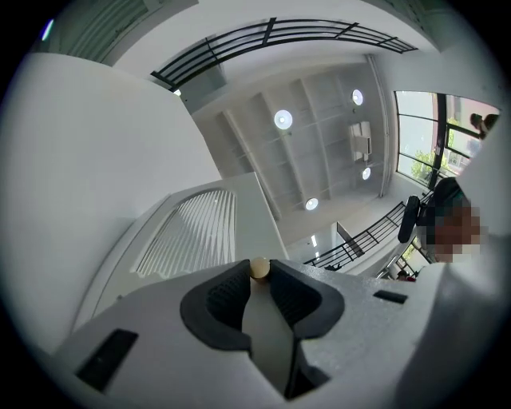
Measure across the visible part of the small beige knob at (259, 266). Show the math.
True span: about 1.6 cm
Edges: (259, 257), (259, 279)
Apparent span = 279 - 257 = 22 px
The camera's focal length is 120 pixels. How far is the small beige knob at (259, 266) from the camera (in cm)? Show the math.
Depth = focal length * true span / apparent span = 120 * 1.6 / 22 = 8.7 cm
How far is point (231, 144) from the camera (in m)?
4.062
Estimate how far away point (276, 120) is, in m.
3.037
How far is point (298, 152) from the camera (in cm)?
436.5
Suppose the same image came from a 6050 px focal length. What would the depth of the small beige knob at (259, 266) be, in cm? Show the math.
Depth = focal length * true span / apparent span = 6050 * 1.6 / 22 = 440.0 cm
